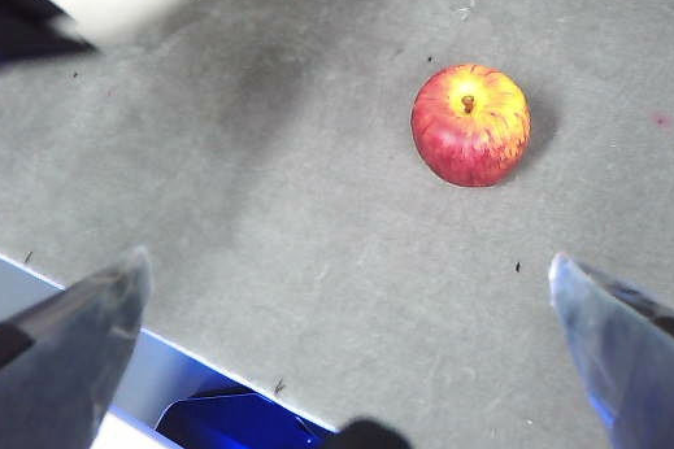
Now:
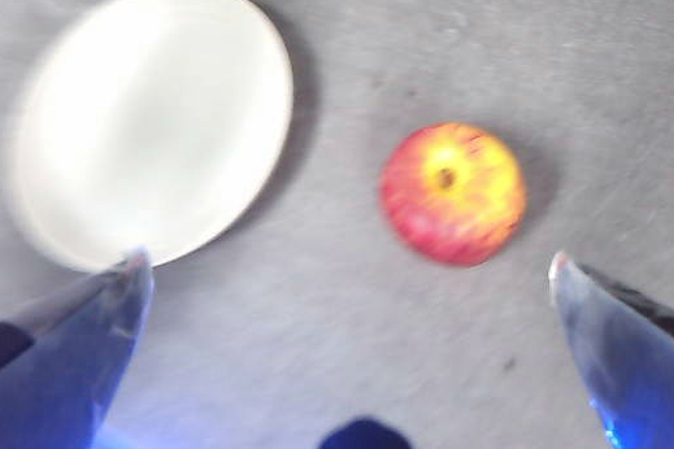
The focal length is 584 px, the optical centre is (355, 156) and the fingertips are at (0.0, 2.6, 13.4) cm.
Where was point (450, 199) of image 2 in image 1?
[470, 118]
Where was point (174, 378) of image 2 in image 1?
[225, 288]
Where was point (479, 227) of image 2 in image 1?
[495, 140]
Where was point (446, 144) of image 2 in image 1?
[467, 77]
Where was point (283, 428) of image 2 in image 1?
[324, 323]
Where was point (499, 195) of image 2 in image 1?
[511, 114]
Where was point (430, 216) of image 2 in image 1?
[454, 130]
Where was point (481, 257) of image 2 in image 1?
[494, 176]
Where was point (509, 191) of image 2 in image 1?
[519, 112]
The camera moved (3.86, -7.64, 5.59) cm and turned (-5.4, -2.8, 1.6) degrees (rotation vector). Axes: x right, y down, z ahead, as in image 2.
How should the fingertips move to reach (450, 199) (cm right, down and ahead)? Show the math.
In image 1: (470, 118)
Lens distortion: small
Corrected for the turn = (470, 118) rotated by (5.4, 2.8, -1.6) degrees = (500, 58)
Shift in y = 58 - 199 = -141 px
Pixels from centre = 58 - 156 = -98 px
Depth = (focal length * move down - pixels from centre * move ahead) / shift = (584 * (-7.64) - (-98) * 5.59) / (-141) = (-4461.76 - (-547.82)) / (-141) = -3913.94 / (-141) = 27.8 cm
Right of the camera = (x - centre x) * depth / focal length = (450 - 355) * 27.8 / 584 = 4.5 cm
Down from the camera = (y - centre y) * depth / focal length = (199 - 156) * 27.8 / 584 = 2.0 cm
Offset = (right, down, depth) - fingertips = (4.5, 2.0, 27.8) - (0.0, 2.6, 13.4) = (4.5, -0.6, 14.4) cm
Would closing now pinch that exact spot? no
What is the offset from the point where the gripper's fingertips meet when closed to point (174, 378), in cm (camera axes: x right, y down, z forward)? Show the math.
In image 1: (225, 288)
Lens distortion: small
Corrected for the turn = (225, 288) rotated by (5.4, 2.8, -1.6) degrees = (259, 233)
Shift in y = 233 - 378 = -145 px
Pixels from centre = 233 - 156 = 77 px
Depth = (focal length * move down - pixels from centre * move ahead) / shift = (584 * (-7.64) - 77 * 5.59) / (-145) = (-4461.76 - 430.43) / (-145) = -4892.19 / (-145) = 33.7 cm
Right of the camera = (x - centre x) * depth / focal length = (174 - 355) * 33.7 / 584 = -10.4 cm
Down from the camera = (y - centre y) * depth / focal length = (378 - 156) * 33.7 / 584 = 12.8 cm
Offset = (right, down, depth) - fingertips = (-10.4, 12.8, 33.7) - (0.0, 2.6, 13.4) = (-10.4, 10.2, 20.3) cm
Would closing now pinch that exact spot? no
